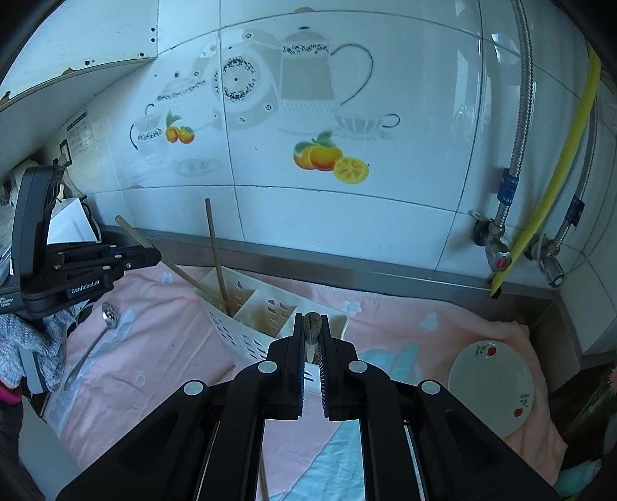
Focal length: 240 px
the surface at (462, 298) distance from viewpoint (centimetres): 33.3
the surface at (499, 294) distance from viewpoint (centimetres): 30.7
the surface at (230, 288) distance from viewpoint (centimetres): 32.8
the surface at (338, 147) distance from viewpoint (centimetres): 27.1
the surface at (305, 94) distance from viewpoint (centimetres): 23.3
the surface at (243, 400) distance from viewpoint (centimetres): 6.2
